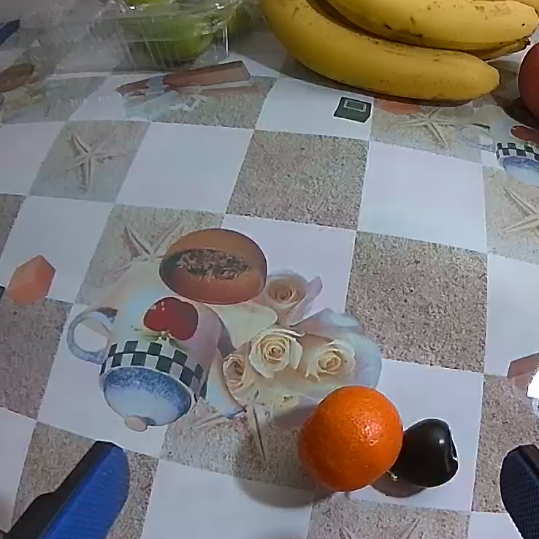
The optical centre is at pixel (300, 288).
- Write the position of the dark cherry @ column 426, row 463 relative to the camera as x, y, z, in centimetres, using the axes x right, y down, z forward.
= (4.4, 5.7, 16.1)
